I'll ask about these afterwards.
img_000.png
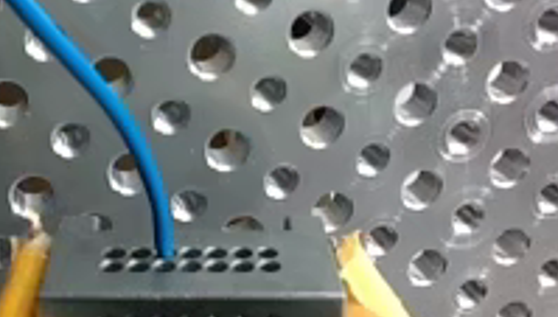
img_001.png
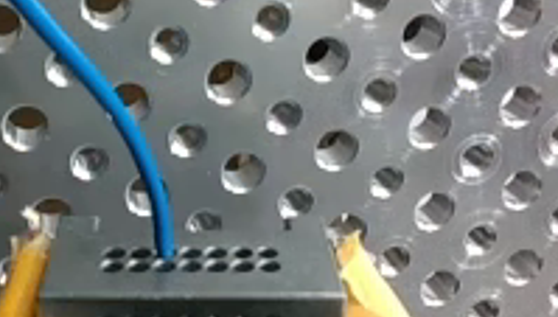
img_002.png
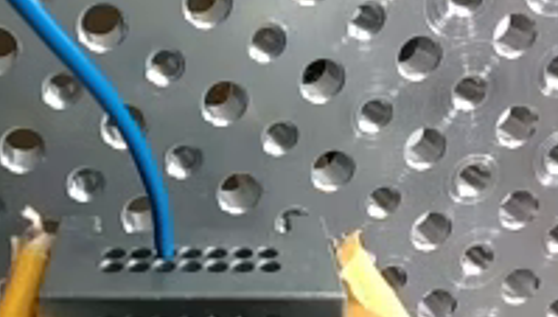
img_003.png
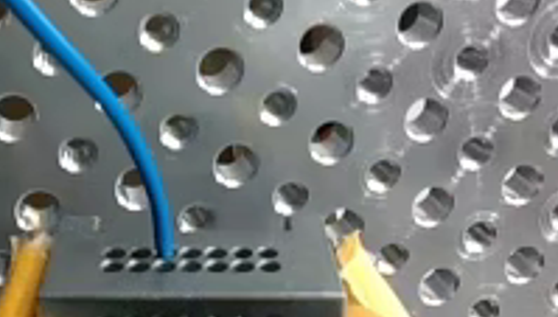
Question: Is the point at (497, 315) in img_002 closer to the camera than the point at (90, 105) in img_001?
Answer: no

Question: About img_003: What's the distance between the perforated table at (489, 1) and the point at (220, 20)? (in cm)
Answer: 5

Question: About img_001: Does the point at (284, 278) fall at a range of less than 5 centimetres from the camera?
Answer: no

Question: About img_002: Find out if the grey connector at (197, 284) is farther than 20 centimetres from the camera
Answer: no

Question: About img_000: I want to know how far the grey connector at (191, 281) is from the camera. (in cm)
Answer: 12

